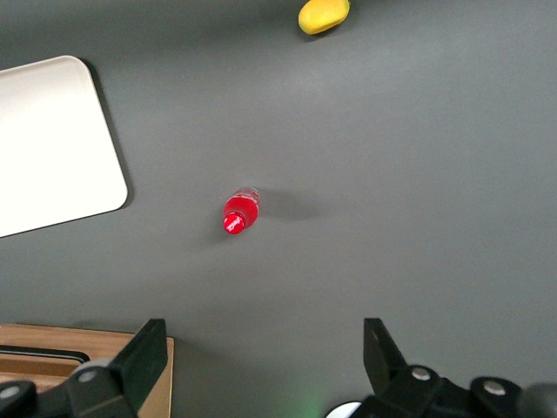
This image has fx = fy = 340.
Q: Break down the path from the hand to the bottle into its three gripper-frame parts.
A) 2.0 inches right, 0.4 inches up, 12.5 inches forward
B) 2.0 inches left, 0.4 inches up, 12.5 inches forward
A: B)
